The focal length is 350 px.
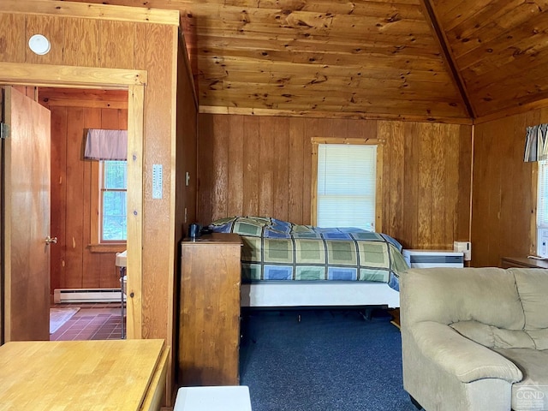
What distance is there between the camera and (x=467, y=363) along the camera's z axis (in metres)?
1.62

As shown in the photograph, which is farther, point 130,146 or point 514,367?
point 130,146

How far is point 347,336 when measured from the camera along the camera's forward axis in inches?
131

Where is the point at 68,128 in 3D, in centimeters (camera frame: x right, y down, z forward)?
(-245, -93, 417)

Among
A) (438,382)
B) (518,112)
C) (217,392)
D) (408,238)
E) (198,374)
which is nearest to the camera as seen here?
(217,392)

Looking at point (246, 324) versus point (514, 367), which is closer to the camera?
point (514, 367)

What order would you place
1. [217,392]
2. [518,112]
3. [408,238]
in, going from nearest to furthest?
[217,392]
[518,112]
[408,238]

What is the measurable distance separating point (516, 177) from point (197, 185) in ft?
12.0

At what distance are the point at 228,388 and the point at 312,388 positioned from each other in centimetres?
108

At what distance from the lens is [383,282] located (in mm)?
3273

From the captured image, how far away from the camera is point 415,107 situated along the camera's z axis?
4.46m

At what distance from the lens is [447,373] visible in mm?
1791

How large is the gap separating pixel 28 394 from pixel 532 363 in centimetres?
225

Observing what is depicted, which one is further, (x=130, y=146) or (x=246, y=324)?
(x=246, y=324)

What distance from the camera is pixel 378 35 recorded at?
346cm

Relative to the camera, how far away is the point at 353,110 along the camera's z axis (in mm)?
4441

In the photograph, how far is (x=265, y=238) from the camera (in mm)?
3316

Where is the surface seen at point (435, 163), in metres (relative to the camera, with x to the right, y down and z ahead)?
(2.17, -0.56, 4.69)

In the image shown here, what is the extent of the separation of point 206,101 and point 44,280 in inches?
101

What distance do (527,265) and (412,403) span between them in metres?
1.95

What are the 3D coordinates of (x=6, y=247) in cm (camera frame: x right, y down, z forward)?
(-173, 27, 226)

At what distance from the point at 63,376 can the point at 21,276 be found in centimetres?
160

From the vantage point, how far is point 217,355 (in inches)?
91.6
